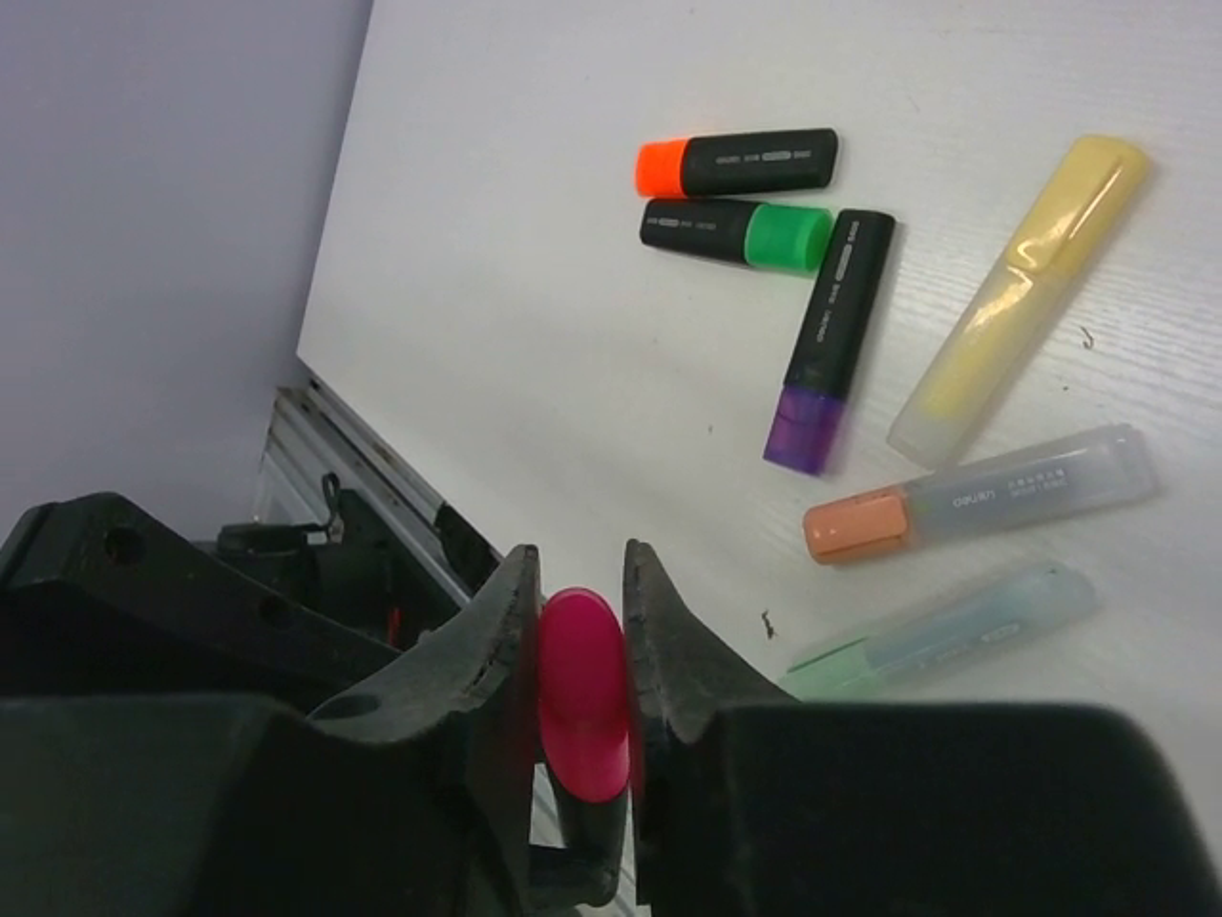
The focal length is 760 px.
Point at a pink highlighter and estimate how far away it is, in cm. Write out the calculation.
Pixel: (583, 667)
Opposite edges: (578, 588), (586, 800)
Span in the image = sqrt((586 - 578)^2 + (800 - 588)^2) = 212 px
Real span ≈ 3.9 cm
Depth = focal length * real span / span in the image = 760 * 3.9 / 212 = 14.0 cm
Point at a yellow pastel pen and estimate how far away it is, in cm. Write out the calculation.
Pixel: (1012, 314)
Opposite edges: (985, 279), (1053, 322)
Span in the image = sqrt((1053 - 985)^2 + (322 - 279)^2) = 80 px
Real span ≈ 2.6 cm
Depth = focal length * real span / span in the image = 760 * 2.6 / 80 = 24.7 cm
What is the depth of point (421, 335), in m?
0.557
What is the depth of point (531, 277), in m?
0.460
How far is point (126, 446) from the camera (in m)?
0.683
